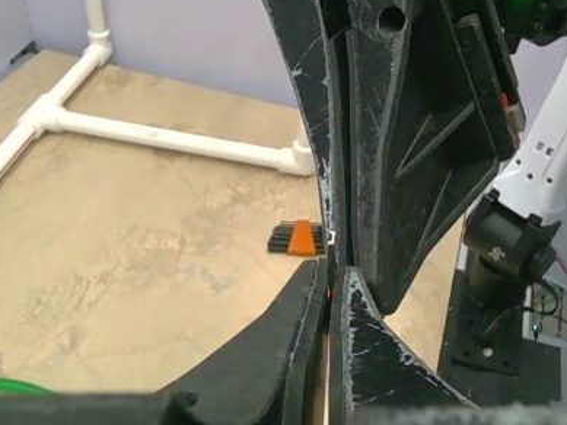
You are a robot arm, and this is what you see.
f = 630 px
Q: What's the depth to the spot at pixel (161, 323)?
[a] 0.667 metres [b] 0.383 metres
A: a
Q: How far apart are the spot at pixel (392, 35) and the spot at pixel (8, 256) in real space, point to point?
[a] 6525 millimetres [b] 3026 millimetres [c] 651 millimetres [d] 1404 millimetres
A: c
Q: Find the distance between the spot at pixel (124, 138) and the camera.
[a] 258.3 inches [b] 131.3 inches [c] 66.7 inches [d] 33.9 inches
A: d
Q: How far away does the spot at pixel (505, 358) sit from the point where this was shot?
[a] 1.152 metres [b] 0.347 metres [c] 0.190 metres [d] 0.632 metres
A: d
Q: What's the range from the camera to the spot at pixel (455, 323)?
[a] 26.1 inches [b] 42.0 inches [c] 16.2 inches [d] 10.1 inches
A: a
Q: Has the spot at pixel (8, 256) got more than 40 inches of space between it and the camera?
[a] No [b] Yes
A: a
